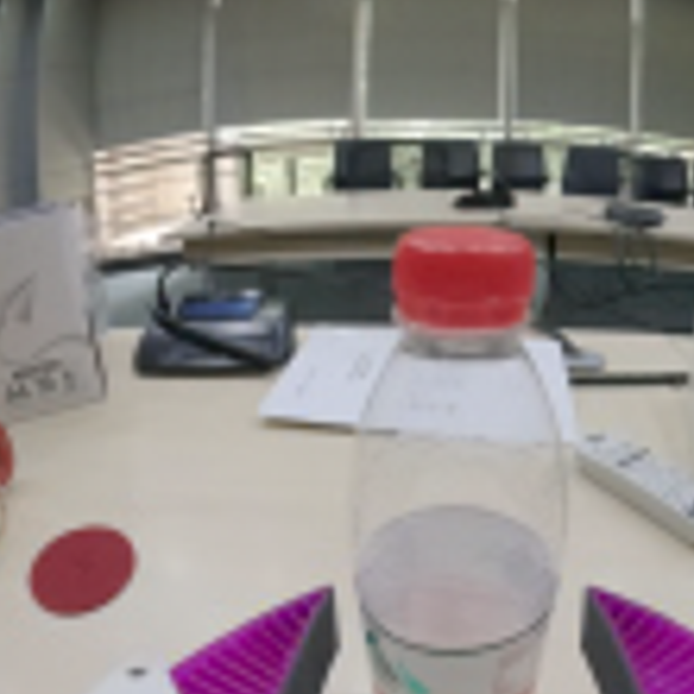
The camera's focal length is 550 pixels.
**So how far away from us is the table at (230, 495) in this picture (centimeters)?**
41.4 centimeters

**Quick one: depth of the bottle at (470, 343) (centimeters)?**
11.9 centimeters

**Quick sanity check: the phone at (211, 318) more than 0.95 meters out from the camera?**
no

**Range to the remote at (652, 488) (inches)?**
13.2 inches

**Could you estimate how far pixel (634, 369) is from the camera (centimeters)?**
57.4 centimeters

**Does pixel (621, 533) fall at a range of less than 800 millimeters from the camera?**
yes

